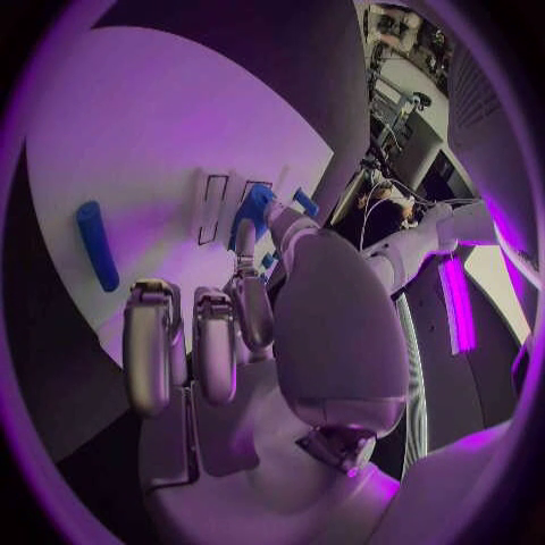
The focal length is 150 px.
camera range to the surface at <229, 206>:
0.129 meters.
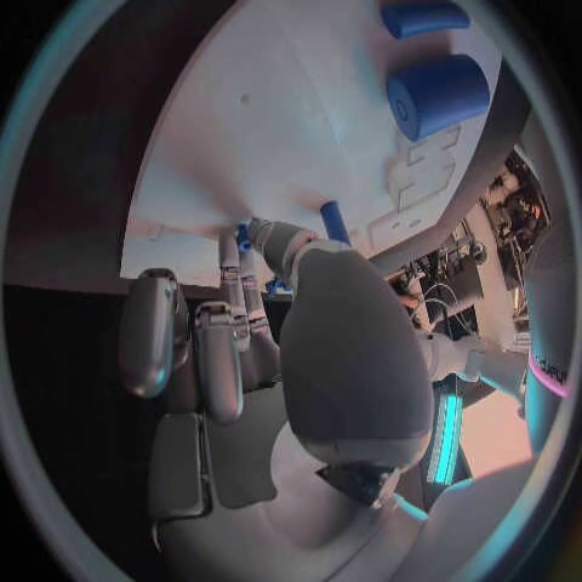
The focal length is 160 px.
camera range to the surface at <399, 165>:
0.105 meters.
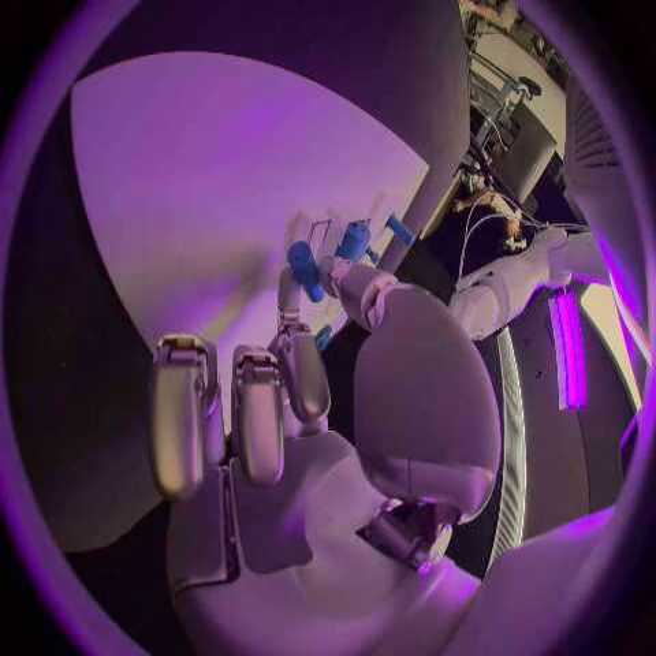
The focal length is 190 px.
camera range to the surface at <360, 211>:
0.173 meters.
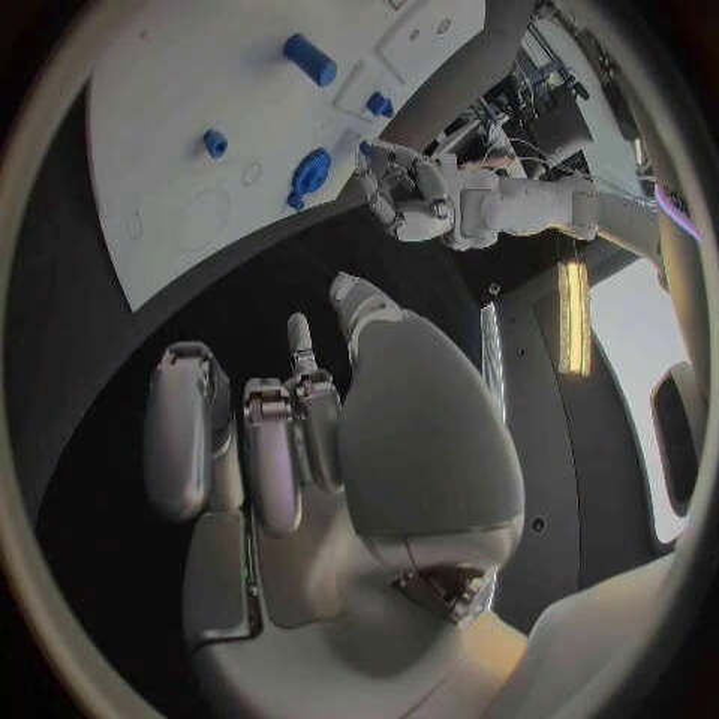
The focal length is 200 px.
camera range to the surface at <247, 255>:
0.300 meters.
